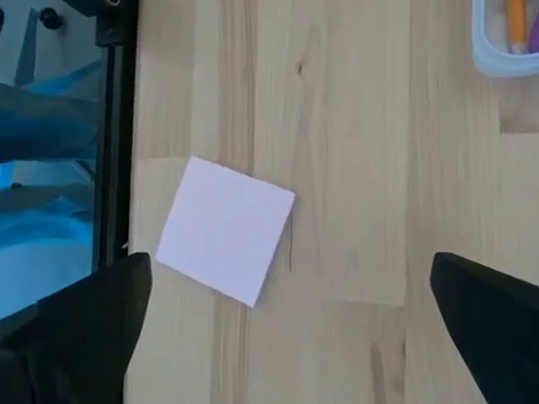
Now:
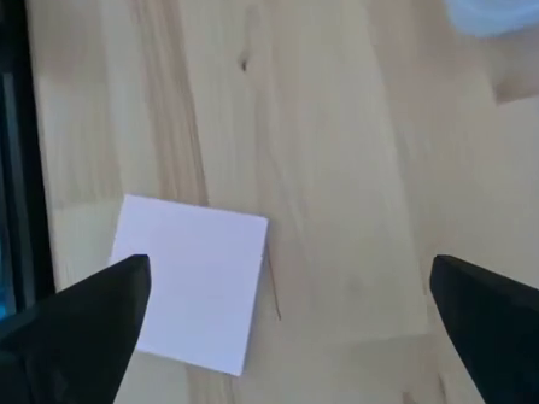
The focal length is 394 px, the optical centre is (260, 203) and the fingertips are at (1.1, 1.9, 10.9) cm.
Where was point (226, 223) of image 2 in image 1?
[262, 192]
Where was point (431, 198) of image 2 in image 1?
[429, 200]
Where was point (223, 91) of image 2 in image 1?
[280, 86]
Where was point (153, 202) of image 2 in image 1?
[211, 165]
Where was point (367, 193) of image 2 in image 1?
[377, 187]
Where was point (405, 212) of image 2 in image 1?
[405, 207]
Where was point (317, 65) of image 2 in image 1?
[359, 79]
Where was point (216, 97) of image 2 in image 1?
[273, 90]
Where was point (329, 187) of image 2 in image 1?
[348, 178]
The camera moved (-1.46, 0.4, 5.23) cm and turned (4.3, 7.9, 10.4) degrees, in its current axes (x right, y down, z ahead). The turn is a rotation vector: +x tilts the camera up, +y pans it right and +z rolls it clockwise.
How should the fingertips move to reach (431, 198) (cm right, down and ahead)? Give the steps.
Same point in image 1: (429, 200)
Lens distortion: small
With the camera's turn undone = (429, 200) rotated by (-4.3, -7.9, -10.4) degrees = (368, 205)
Shift in x = 368 − 431 = -63 px
Pixels from centre = 368 − 260 = 108 px
Depth = (focal length × move right − pixels from centre × move ahead) ÷ shift = (394 × (-1.46) − 108 × 5.23) ÷ (-63) = (-575.24 − 564.84) ÷ (-63) = -1140.08 ÷ (-63) = 18.1 cm
Right of the camera = (x − centre x) × depth ÷ focal length = (431 − 260) × 18.1 ÷ 394 = 7.9 cm
Down from the camera = (y − centre y) × depth ÷ focal length = (198 − 203) × 18.1 ÷ 394 = -0.2 cm
Offset = (right, down, depth) − fingertips = (7.9, -0.2, 18.1) − (1.1, 1.9, 10.9) = (6.8, -2.1, 7.2) cm
If I closed now, would that point be between the fingertips? no
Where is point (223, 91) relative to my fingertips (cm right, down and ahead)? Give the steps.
Same point in image 1: (280, 86)
Lens distortion: small
With the camera's turn undone = (280, 86) rotated by (-4.3, -7.9, -10.4) degrees = (207, 120)
Shift in y = 120 − 91 = 29 px
Pixels from centre = 120 − 203 = -83 px
Depth = (focal length × move down − pixels from centre × move ahead) ÷ shift = (394 × 0.4 − (-83) × 5.23) ÷ 29 = (157.6 − (-434.09)) ÷ 29 = 591.69 ÷ 29 = 20.4 cm
Right of the camera = (x − centre x) × depth ÷ focal length = (223 − 260) × 20.4 ÷ 394 = -1.9 cm
Down from the camera = (y − centre y) × depth ÷ focal length = (91 − 203) × 20.4 ÷ 394 = -5.8 cm
Offset = (right, down, depth) − fingertips = (-1.9, -5.8, 20.4) − (1.1, 1.9, 10.9) = (-3.0, -7.7, 9.5) cm
If I closed now, would that point be between the fingertips? no
